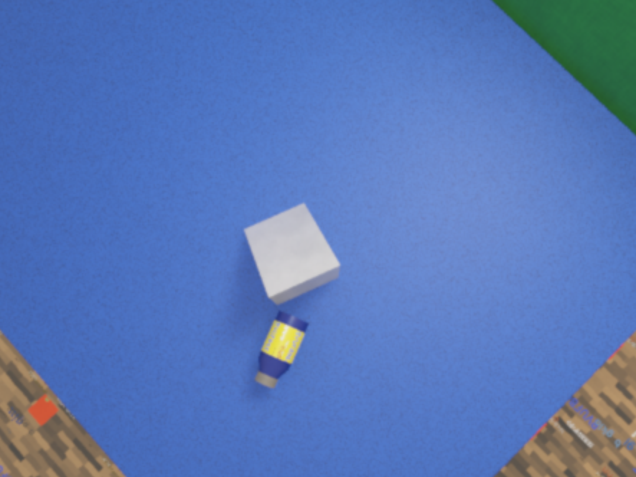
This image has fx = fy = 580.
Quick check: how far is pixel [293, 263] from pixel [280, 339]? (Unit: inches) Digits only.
4.3
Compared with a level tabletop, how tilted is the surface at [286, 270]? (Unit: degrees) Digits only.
45
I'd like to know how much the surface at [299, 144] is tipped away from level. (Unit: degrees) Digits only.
0
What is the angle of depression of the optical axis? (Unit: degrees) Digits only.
79
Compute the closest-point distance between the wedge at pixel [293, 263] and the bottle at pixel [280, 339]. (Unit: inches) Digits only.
0.4
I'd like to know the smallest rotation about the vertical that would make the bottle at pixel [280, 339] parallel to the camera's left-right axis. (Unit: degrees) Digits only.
66
